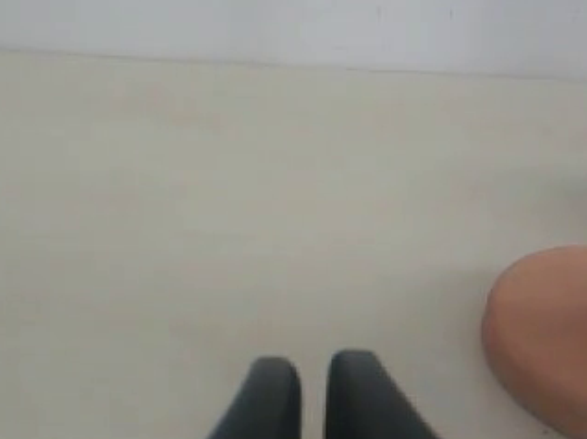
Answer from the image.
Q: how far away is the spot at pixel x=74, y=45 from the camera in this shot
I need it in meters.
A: That's 0.658 m.
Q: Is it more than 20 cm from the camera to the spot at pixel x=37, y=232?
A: Yep.
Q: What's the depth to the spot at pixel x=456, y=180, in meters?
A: Estimated at 0.532 m.
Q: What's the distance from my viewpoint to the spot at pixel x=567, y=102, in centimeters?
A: I'd say 64.3 cm.
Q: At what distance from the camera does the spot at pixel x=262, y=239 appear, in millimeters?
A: I'd say 464 mm.
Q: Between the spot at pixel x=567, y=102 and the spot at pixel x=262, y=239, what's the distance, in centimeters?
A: Around 29.1 cm.
